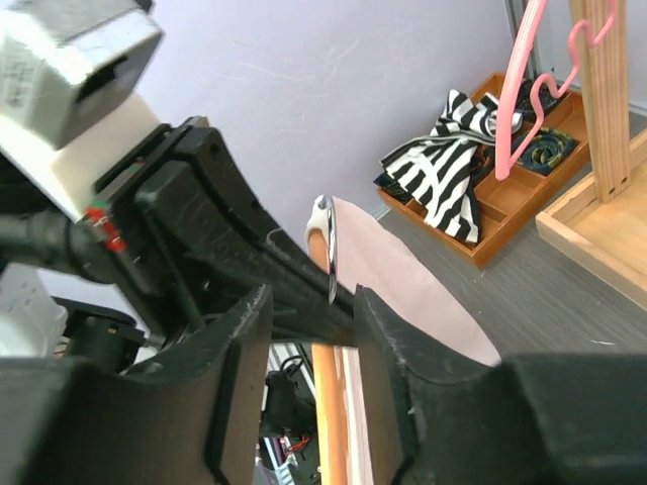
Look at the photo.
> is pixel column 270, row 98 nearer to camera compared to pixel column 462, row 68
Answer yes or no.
Yes.
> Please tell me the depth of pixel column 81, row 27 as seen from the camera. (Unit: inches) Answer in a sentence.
Pixel column 81, row 27 sits about 4.3 in away.
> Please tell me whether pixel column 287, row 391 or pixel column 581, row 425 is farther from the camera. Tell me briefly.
Probably pixel column 287, row 391.
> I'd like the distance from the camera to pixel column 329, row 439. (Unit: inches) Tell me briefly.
7.3 in, roughly.
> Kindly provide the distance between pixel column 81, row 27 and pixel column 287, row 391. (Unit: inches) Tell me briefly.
Just about 21.9 in.
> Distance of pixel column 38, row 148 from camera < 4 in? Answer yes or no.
No.
